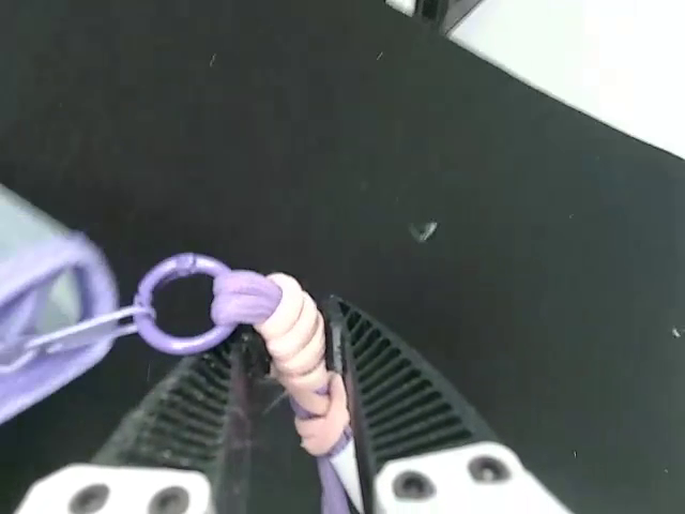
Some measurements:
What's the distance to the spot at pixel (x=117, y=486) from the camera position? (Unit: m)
About 0.075 m
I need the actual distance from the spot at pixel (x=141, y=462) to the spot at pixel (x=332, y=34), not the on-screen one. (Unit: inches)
About 13.4 in
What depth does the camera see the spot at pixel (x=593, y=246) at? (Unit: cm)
About 41.5 cm
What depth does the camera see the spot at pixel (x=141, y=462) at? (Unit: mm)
About 83 mm
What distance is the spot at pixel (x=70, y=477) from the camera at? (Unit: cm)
About 7.7 cm
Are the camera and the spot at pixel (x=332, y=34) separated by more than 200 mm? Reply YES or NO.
YES
